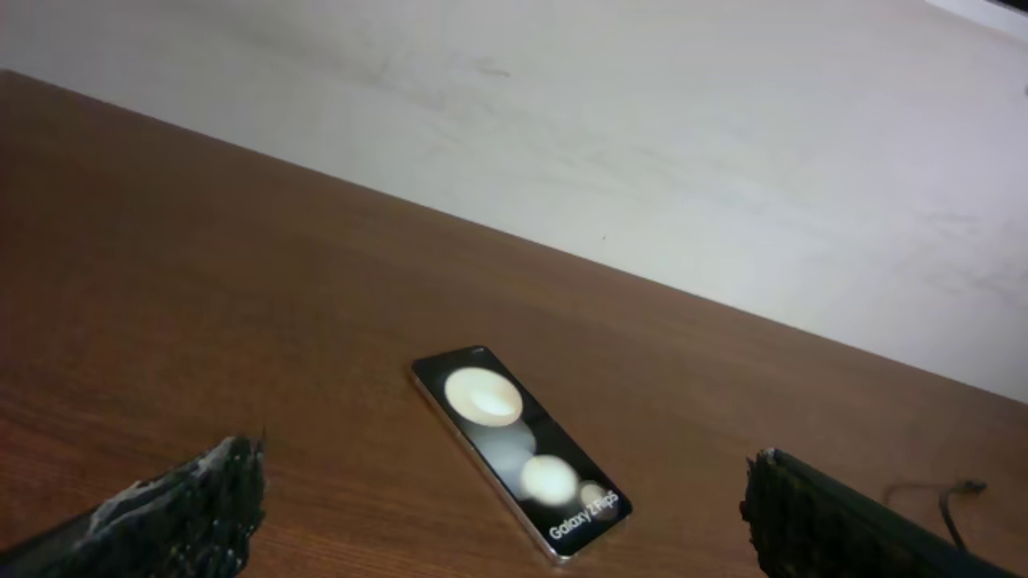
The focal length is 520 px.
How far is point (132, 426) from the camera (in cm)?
26.7
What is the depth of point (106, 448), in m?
0.25
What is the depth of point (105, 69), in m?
0.56
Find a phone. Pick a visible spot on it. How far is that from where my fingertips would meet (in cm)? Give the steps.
Where the fingertips would meet: at (509, 474), depth ≈ 9.5 cm
Phone: at (569, 504), depth ≈ 30.8 cm
Forward = object depth − fingertip depth = 30.8 − 9.5 = 21.3 cm
Right of the fingertips ≈ 3.3 cm
Down from the fingertips ≈ 9.3 cm
Total distance = √(forward² + right² + down²) = √(21.3² + 3.3² + 9.3²) = 23.5 cm
